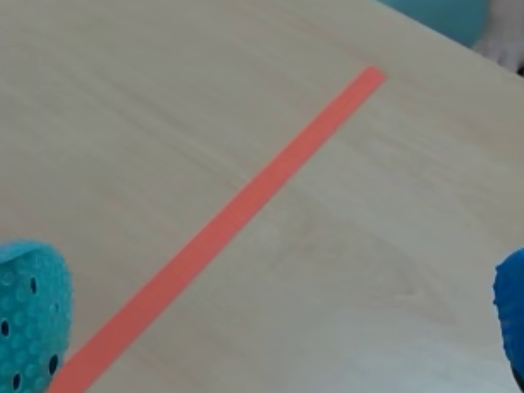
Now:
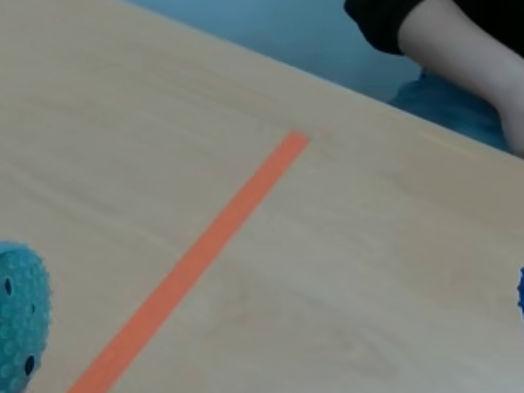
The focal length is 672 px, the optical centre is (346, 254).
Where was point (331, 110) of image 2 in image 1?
[413, 49]
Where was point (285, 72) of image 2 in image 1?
[368, 5]
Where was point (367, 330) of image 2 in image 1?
[431, 275]
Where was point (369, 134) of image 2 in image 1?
[449, 77]
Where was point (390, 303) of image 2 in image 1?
[456, 251]
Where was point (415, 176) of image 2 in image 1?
[492, 126]
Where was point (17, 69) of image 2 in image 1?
out of view
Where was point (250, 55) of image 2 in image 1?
out of view
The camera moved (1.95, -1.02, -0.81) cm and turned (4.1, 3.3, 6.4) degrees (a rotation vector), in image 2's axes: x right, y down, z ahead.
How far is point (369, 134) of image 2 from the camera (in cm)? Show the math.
Same point in image 1: (449, 77)
Lens distortion: small
Without the rotation = (449, 77) rotated by (-4.1, -3.3, -6.4) degrees = (391, 120)
Parallax in x = 391 - 369 = 22 px
Pixels from centre = 391 - 346 = 45 px
Depth = (focal length × move right - pixels from centre × move ahead) / parallax = (672 × 1.95 - 45 × (-0.81)) / 22 = (1310.4 - (-36.45)) / 22 = 1346.85 / 22 = 61.2 cm
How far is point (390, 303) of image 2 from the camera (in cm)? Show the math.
Same point in image 1: (456, 251)
Lens distortion: small
Without the rotation = (456, 251) rotated by (-4.1, -3.3, -6.4) degrees = (418, 289)
Parallax in x = 418 - 390 = 28 px
Pixels from centre = 418 - 346 = 72 px
Depth = (focal length × move right - pixels from centre × move ahead) / parallax = (672 × 1.95 - 72 × (-0.81)) / 28 = (1310.4 - (-58.32)) / 28 = 1368.72 / 28 = 48.9 cm
